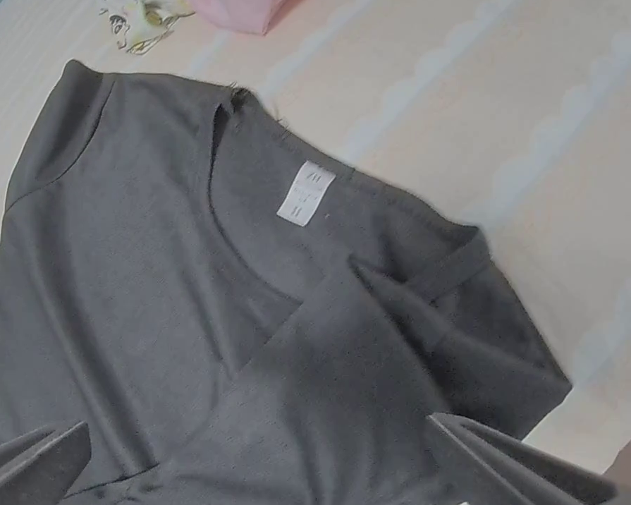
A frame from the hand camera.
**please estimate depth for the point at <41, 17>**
0.441 meters

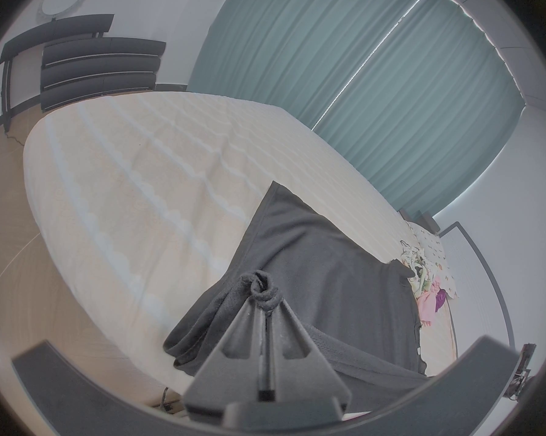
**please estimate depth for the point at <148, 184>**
0.167 meters

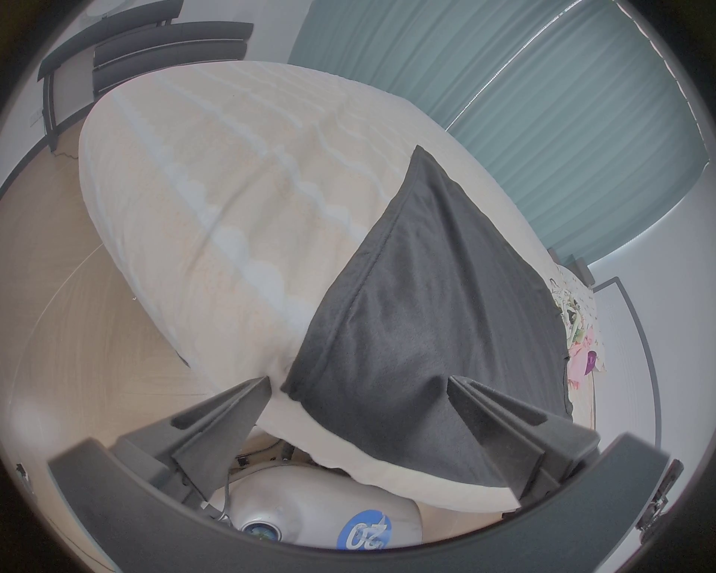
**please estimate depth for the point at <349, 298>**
0.108 meters

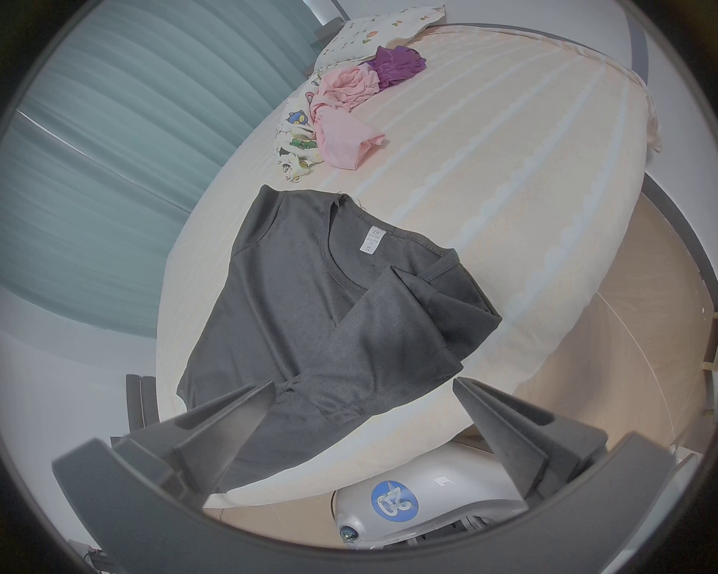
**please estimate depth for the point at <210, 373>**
0.296 meters

